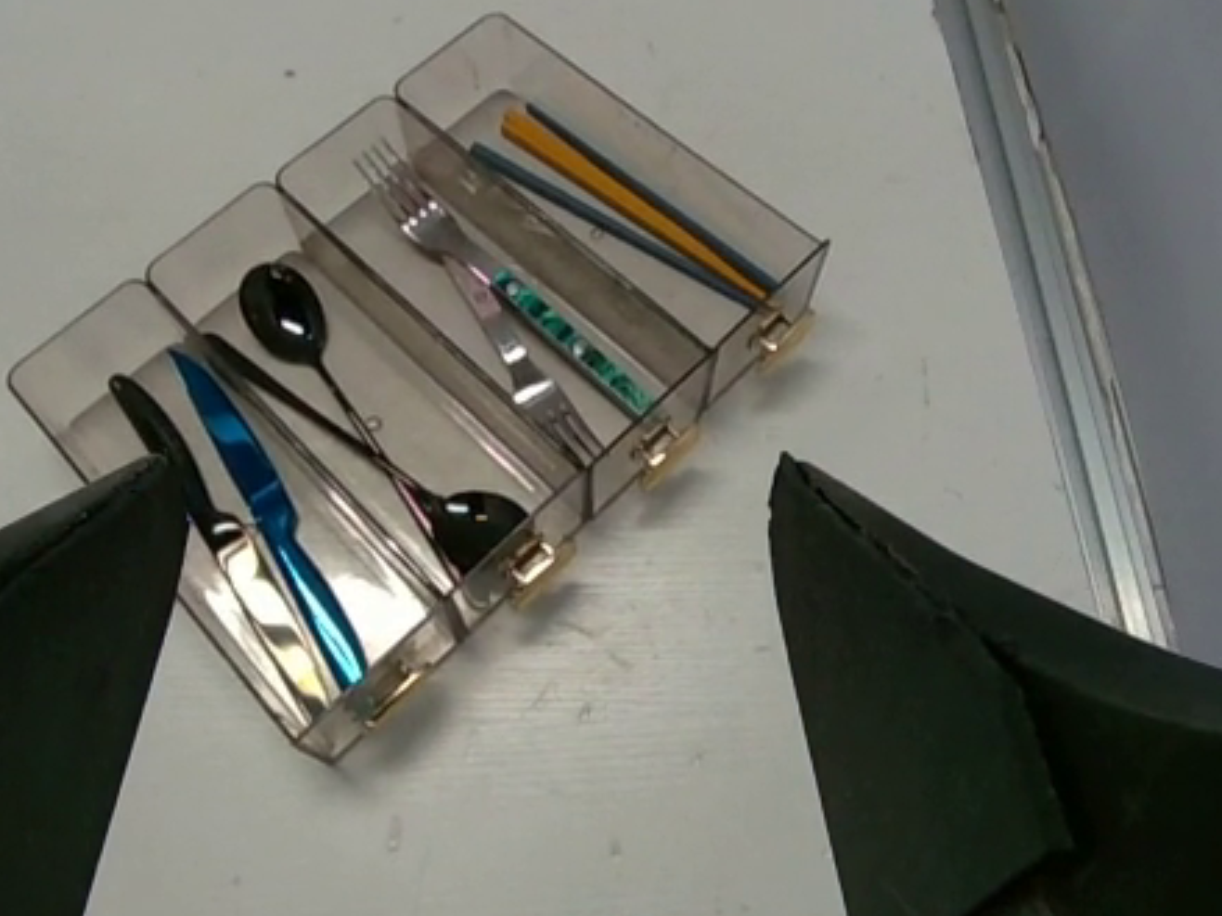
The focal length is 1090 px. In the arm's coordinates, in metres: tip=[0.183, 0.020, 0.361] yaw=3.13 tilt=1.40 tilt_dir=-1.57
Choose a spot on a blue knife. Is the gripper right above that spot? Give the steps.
Blue knife: at (246, 458)
Going straight down, the gripper lands at: (568, 810)
Offset right in the picture ≈ -0.155 m
Offset up in the picture ≈ 0.159 m
Picture right, in the arm's axes = (cos(yaw), sin(yaw)) = (cos(3.13), sin(3.13)) = (-1.000, 0.012)
Picture up, in the arm's axes = (-sin(yaw), cos(yaw)) = (-0.012, -1.000)
Move = offset right · picture right + offset up · picture up = -0.155 · (-1.000, 0.012) + 0.159 · (-0.012, -1.000) = (0.153, -0.161) m
New position = tip + move = (0.183, 0.020) + (0.153, -0.161) = (0.336, -0.141) m
Distance to move = √(0.153² + (-0.161)²) = 0.222 m
Lined up (within 0.02 m)? 0.222 ≥ 0.02, so no
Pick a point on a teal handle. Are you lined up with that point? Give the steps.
Teal handle: at (505, 282)
Going straight down, the gripper lands at: (568, 810)
Offset right in the picture ≈ -0.029 m
Offset up in the picture ≈ 0.254 m
Picture right, in the arm's axes = (cos(yaw), sin(yaw)) = (cos(3.13), sin(3.13)) = (-1.000, 0.012)
Picture up, in the arm's axes = (-sin(yaw), cos(yaw)) = (-0.012, -1.000)
Move = offset right · picture right + offset up · picture up = -0.029 · (-1.000, 0.012) + 0.254 · (-0.012, -1.000) = (0.026, -0.254) m
New position = tip + move = (0.183, 0.020) + (0.026, -0.254) = (0.209, -0.234) m
Distance to move = √(0.026² + (-0.254)²) = 0.255 m
Lined up (within 0.02 m)? 0.255 ≥ 0.02, so no
